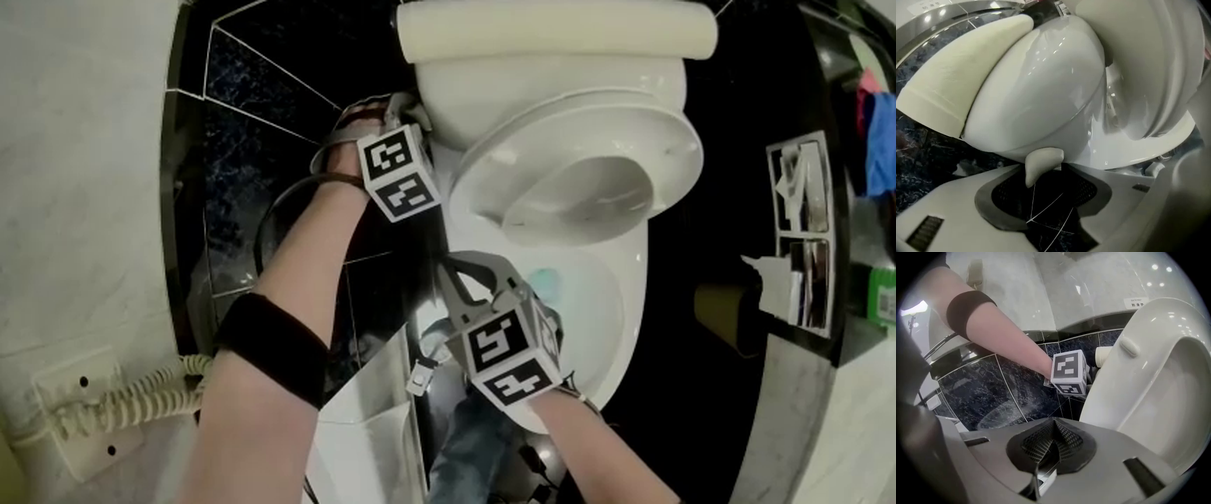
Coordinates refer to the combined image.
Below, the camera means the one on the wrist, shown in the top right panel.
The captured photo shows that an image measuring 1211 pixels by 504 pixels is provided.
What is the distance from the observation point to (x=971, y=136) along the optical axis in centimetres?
8.2

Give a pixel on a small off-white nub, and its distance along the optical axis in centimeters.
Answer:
(1043, 161), 9.9 centimeters

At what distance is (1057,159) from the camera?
104 millimetres

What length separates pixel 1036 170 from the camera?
0.096 m

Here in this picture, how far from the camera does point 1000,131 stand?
8.5 cm

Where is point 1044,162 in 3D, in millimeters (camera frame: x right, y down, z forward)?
(-10, 43, 99)

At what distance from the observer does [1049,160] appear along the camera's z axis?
10.1 cm

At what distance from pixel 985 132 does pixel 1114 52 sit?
0.696 ft

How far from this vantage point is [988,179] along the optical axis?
60 millimetres

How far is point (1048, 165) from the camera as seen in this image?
10.0cm

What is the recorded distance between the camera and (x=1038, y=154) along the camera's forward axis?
10.0 centimetres

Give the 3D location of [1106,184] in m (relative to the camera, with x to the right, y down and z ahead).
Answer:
(0.044, 0.047, 0.058)
